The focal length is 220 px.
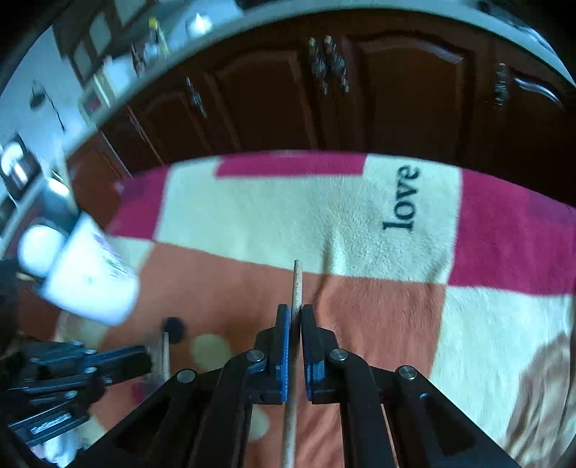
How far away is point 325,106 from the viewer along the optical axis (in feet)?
1.524

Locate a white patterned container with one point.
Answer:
(90,284)

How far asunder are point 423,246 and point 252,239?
15.1 cm

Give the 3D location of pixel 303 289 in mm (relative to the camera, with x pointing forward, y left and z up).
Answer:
(176, -11, -27)

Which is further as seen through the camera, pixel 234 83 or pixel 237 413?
pixel 234 83

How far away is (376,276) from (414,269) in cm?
3.1

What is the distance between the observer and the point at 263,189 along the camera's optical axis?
0.204 meters

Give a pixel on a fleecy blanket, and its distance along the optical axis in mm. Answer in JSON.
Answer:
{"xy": [251, 223], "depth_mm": 211}

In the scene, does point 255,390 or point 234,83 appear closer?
point 255,390

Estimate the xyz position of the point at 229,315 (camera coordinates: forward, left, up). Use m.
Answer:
(0.181, 0.052, -0.051)

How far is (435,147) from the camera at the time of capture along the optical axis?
0.429m

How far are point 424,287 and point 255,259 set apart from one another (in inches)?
5.77

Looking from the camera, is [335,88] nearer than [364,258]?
No

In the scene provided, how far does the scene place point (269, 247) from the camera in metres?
0.202

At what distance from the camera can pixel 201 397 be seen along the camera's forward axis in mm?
62

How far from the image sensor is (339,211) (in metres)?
0.176

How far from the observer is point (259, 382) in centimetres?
6.9

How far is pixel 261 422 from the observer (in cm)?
12.4

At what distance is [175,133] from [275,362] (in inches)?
35.50
